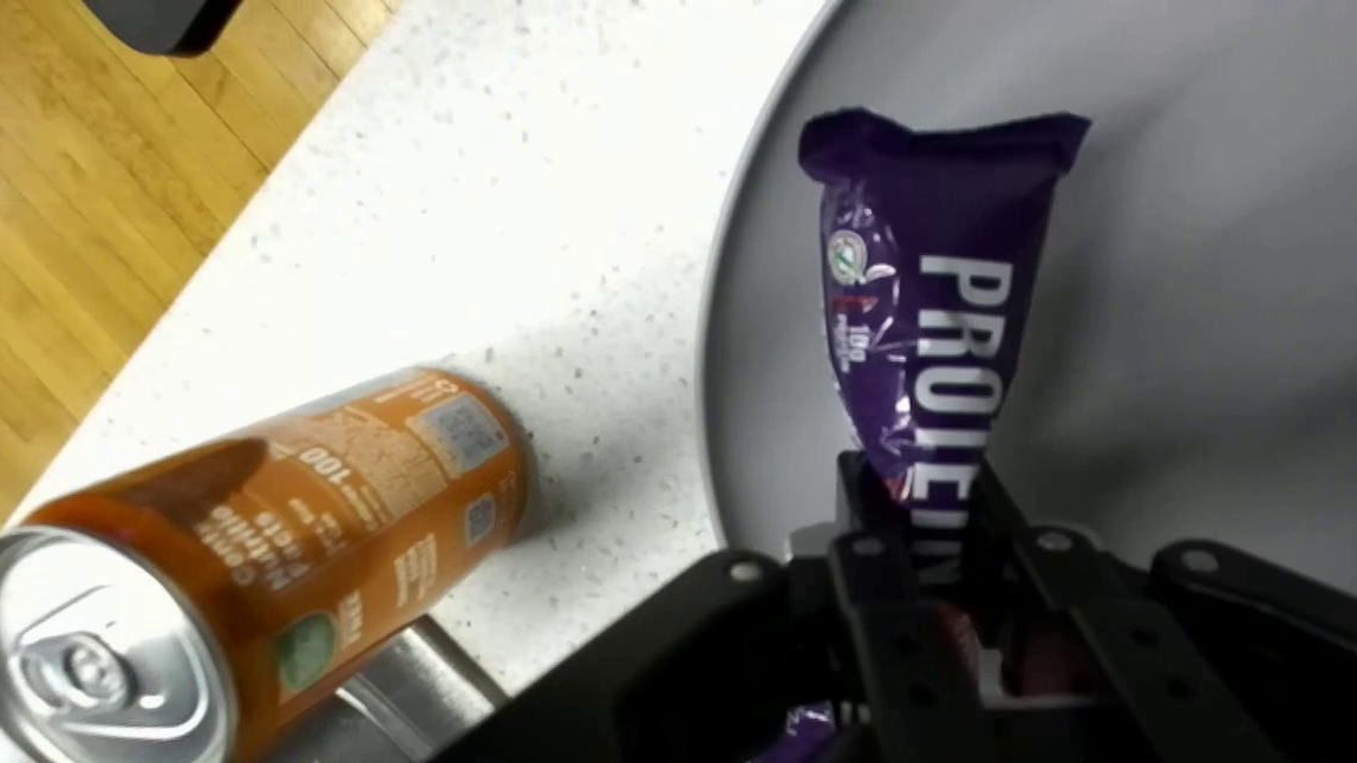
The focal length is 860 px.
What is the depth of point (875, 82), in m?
0.18
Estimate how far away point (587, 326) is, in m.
0.22
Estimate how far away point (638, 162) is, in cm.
20.3
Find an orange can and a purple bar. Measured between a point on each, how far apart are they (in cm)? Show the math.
Orange can: pixel (311, 520), depth ≈ 16.0 cm
Purple bar: pixel (937, 295), depth ≈ 13.4 cm
Difference in the image plane ≈ 11.7 cm
Depth difference = 16.0 - 13.4 = 2.6 cm
Straight-line distance = √(difference in the image plane² + depth difference²) = √(11.7² + 2.6²) = 12.0 cm
